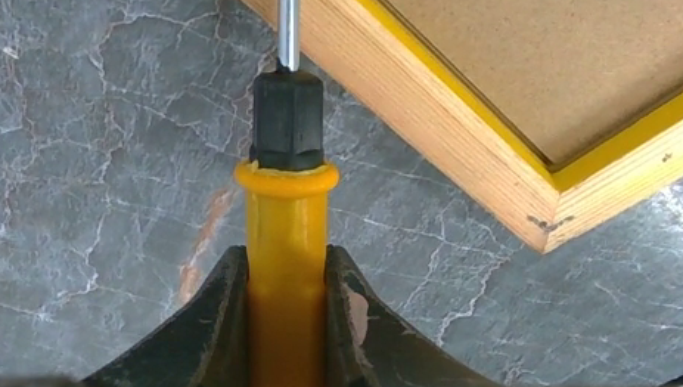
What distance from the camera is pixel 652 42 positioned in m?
0.13

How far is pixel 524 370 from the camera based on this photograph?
228 millimetres

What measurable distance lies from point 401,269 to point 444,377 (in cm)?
11.8

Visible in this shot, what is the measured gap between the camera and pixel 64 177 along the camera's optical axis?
169mm

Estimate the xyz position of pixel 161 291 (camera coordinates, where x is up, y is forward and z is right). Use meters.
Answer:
(-0.031, 0.200, -0.057)

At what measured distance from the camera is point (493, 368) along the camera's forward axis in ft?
0.74

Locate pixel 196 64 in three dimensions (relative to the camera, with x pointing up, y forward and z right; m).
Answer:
(0.030, 0.147, -0.034)

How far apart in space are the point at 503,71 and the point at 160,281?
121 millimetres

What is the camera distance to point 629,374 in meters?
0.23

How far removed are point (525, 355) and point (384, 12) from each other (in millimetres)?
142

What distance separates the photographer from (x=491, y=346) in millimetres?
219

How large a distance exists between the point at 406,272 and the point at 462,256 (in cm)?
1.7

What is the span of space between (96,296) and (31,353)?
0.04 meters

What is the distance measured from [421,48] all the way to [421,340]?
6.5 cm

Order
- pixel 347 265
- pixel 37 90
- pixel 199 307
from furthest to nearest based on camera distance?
pixel 37 90 > pixel 347 265 > pixel 199 307

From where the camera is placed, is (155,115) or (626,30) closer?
(626,30)

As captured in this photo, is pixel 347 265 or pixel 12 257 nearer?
pixel 347 265

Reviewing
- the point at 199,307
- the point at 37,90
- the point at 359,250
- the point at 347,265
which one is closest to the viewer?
the point at 199,307

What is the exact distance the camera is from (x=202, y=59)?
14.7cm

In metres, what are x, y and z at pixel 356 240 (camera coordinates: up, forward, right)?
(-0.013, 0.186, 0.004)

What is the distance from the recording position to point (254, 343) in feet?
0.40

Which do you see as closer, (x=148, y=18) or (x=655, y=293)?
(x=148, y=18)

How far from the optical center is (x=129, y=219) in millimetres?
180
